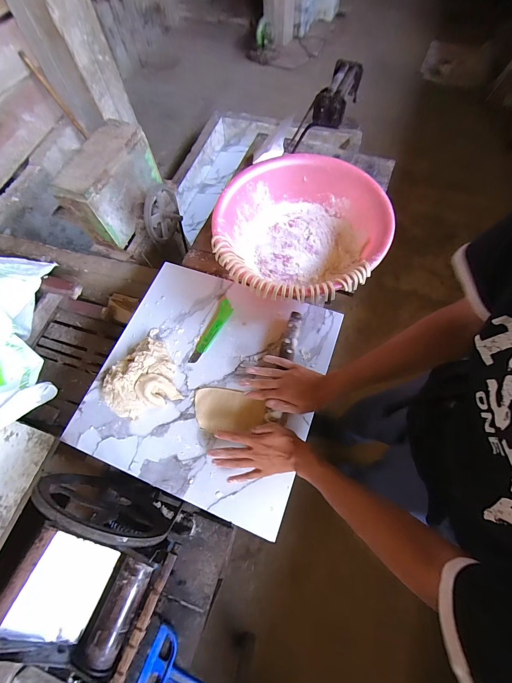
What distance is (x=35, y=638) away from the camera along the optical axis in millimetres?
453

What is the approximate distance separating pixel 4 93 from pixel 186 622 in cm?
205.7

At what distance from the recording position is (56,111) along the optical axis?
4.687 feet

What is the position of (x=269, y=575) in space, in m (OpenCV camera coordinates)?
(0.062, 1.060, 1.252)

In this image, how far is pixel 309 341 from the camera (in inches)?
25.35

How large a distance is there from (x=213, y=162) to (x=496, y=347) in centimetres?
231.1

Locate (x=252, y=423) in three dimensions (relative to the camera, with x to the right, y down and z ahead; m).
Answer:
(-0.006, 0.175, 0.584)

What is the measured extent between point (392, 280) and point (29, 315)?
5.760 feet

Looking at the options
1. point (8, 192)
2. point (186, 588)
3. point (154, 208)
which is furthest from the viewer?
point (8, 192)

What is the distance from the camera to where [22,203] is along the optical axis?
4.296 feet

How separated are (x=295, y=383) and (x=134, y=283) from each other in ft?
2.572

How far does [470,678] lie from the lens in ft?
0.767

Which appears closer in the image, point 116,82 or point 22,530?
point 22,530

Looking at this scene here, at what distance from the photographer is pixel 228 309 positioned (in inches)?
26.81

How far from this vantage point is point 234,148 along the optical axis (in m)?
2.181

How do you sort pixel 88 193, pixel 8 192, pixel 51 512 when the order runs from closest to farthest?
pixel 51 512 → pixel 88 193 → pixel 8 192

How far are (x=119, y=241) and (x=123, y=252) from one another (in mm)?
43

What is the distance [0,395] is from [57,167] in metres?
1.281

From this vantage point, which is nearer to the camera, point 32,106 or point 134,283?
point 134,283

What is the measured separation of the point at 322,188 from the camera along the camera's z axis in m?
0.757

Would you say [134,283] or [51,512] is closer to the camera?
[51,512]

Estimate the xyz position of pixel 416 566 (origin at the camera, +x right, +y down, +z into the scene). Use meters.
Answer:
(0.175, 0.247, 0.302)

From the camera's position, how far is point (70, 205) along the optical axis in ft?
2.782
